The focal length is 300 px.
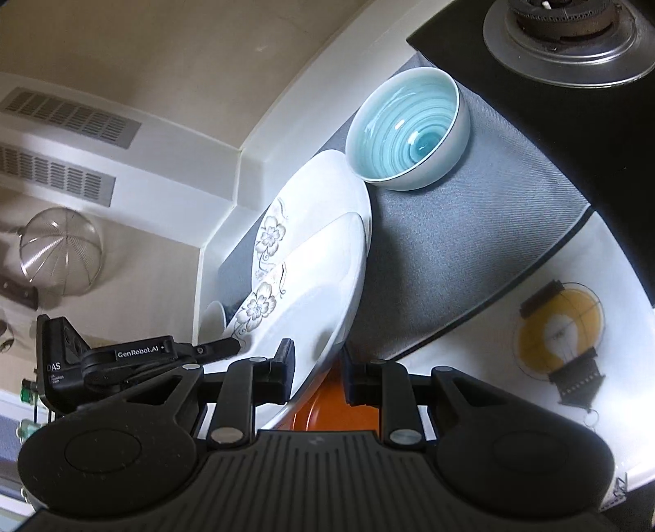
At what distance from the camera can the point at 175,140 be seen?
0.457m

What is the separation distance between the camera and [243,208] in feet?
1.588

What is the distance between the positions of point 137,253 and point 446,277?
19.70 inches

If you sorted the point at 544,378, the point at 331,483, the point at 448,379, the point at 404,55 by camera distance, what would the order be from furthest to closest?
the point at 404,55 → the point at 544,378 → the point at 448,379 → the point at 331,483

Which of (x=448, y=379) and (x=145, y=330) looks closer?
(x=448, y=379)

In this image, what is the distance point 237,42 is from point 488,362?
52.3cm

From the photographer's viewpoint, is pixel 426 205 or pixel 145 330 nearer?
pixel 426 205

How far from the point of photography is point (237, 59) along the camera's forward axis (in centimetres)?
39.3

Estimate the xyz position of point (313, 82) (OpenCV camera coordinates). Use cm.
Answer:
(-2.4, -30.5, 42.0)

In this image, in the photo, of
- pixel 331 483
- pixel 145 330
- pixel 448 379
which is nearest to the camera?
pixel 331 483

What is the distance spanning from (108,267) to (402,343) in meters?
0.473

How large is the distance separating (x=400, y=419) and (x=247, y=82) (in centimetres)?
53.9

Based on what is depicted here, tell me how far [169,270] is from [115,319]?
0.141 metres

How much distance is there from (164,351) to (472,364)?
21.8 centimetres

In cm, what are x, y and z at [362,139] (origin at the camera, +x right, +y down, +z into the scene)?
(3.2, -12.4, 26.1)

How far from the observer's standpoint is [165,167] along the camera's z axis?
0.426 metres

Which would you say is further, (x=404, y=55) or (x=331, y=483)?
(x=404, y=55)

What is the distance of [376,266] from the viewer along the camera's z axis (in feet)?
0.864

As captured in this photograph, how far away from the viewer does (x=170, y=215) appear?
1.586 feet

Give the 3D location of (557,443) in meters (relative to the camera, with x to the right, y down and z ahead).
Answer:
(0.047, 0.035, 0.042)

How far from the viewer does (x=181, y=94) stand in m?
0.424

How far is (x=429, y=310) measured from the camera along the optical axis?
0.209 m

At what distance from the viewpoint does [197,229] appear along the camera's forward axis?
523 mm
